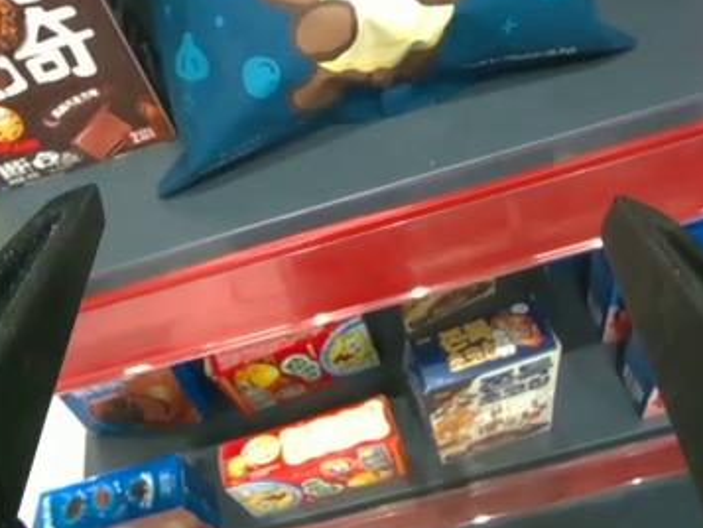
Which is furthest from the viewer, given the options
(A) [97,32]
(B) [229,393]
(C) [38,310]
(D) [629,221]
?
(B) [229,393]

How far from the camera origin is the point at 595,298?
1.997 feet

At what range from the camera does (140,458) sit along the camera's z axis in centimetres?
63.7

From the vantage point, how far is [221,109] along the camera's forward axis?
238mm

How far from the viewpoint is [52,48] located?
24.2cm

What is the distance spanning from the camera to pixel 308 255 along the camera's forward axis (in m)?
0.255

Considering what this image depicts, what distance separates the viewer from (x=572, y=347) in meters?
0.621

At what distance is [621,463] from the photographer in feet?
1.923

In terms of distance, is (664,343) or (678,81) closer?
(664,343)

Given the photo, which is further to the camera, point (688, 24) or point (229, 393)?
point (229, 393)

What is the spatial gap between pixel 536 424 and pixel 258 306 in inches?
15.03

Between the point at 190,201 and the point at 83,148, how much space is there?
0.060 m

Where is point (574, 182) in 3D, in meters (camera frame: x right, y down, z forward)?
(0.085, -0.031, 0.253)

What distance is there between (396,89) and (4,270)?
198 mm

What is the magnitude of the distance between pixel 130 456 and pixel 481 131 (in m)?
0.521

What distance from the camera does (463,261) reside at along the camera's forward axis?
0.264m

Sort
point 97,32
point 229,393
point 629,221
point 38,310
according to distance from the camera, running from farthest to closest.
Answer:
point 229,393
point 97,32
point 629,221
point 38,310

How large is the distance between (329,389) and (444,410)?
0.161 metres

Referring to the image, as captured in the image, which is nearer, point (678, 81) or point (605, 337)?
point (678, 81)

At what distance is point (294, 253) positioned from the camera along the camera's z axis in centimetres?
25.5

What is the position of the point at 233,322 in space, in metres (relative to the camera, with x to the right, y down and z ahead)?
(-0.049, 0.024, 0.266)

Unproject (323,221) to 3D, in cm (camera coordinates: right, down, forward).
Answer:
(-1.1, -1.7, 25.6)

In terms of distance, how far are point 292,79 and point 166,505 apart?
0.409 m
